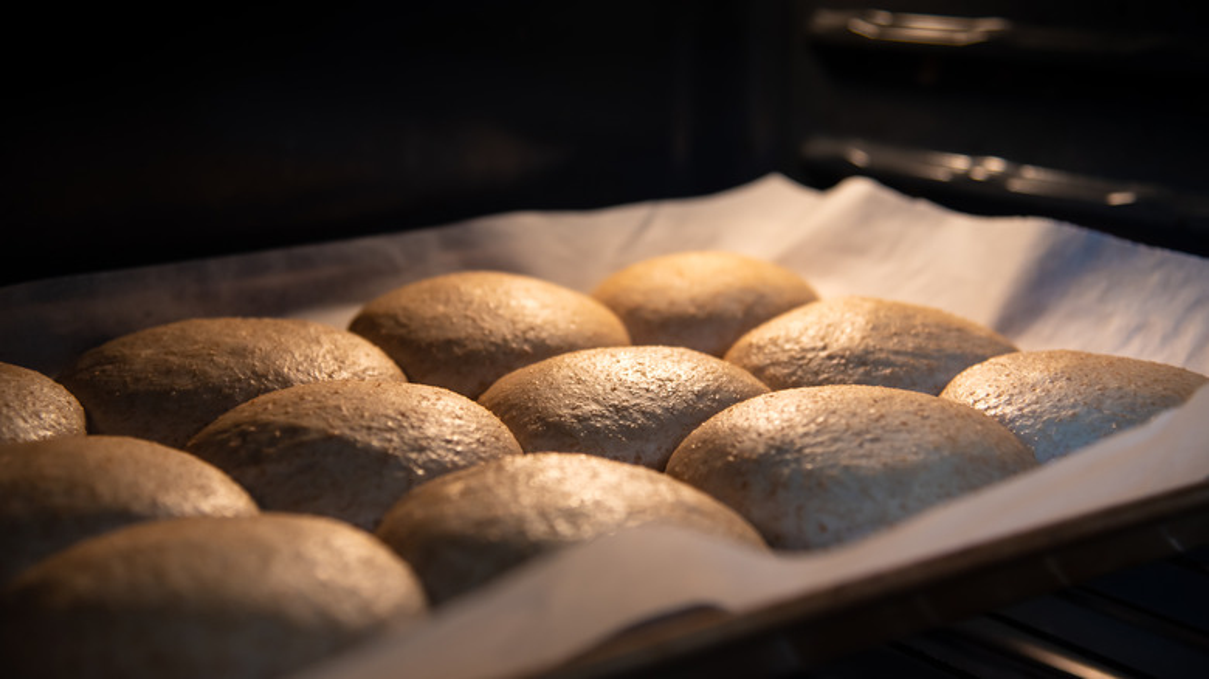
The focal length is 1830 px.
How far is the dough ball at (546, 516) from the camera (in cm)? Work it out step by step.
Edges: (377, 530), (764, 547)
Real span ≈ 9.4 cm
Span in pixels = sqrt((764 - 377)^2 + (547 - 530)^2) = 387 px
Distance from the camera = focal length * real span / span in pixels = 1830 * 9.4 / 387 = 44.4 cm
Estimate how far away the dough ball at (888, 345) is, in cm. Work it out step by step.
Edges: (737, 340), (1016, 349)
Real span ≈ 8.7 cm
Span in pixels = sqrt((1016 - 737)^2 + (349 - 340)^2) = 279 px
Distance from the camera = focal length * real span / span in pixels = 1830 * 8.7 / 279 = 57.1 cm
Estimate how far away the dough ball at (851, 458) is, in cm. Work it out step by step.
Edges: (667, 472), (1036, 461)
Real span ≈ 9.7 cm
Span in pixels = sqrt((1036 - 667)^2 + (472 - 461)^2) = 369 px
Distance from the camera = focal length * real span / span in pixels = 1830 * 9.7 / 369 = 48.1 cm
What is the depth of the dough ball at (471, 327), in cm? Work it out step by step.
Edges: (349, 326), (629, 343)
Real span ≈ 9.1 cm
Span in pixels = sqrt((629 - 349)^2 + (343 - 326)^2) = 281 px
Distance from the camera = focal length * real span / span in pixels = 1830 * 9.1 / 281 = 59.3 cm
